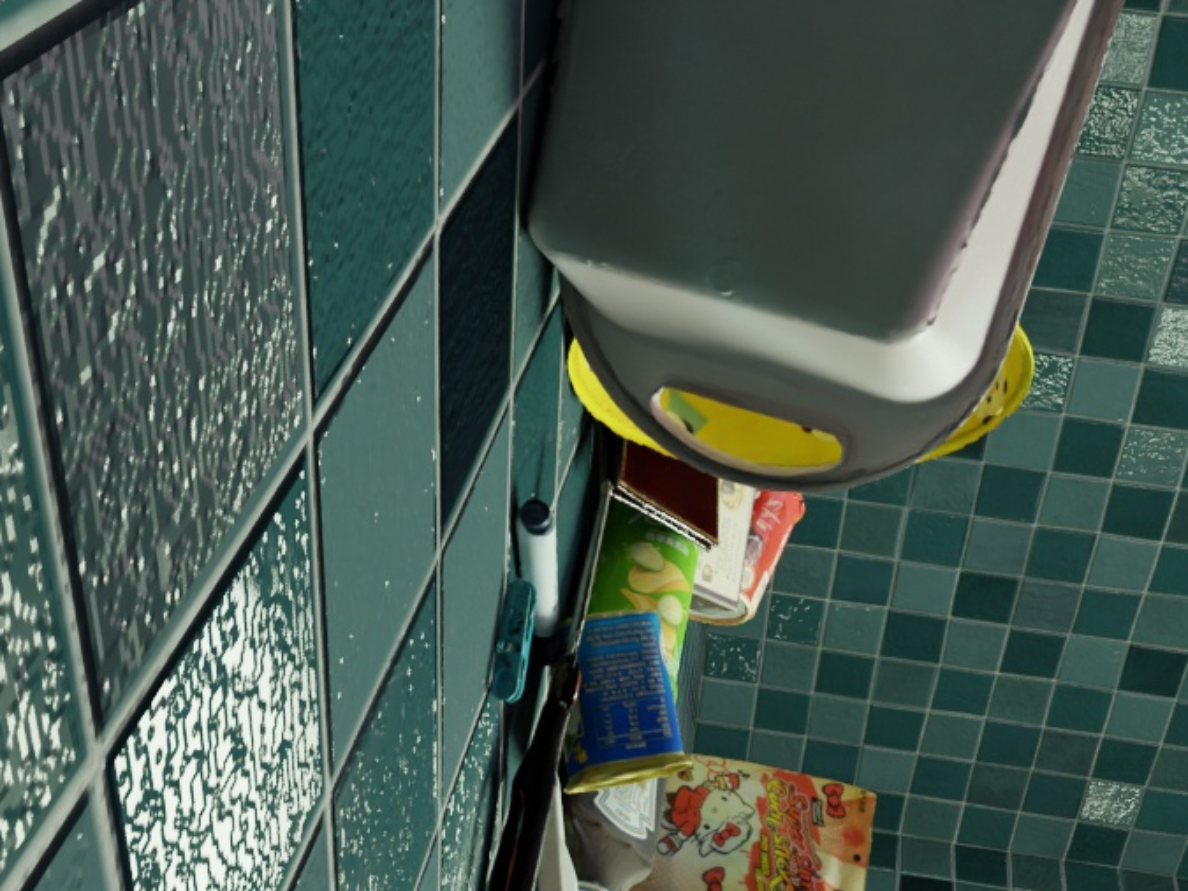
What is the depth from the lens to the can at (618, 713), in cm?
84.8
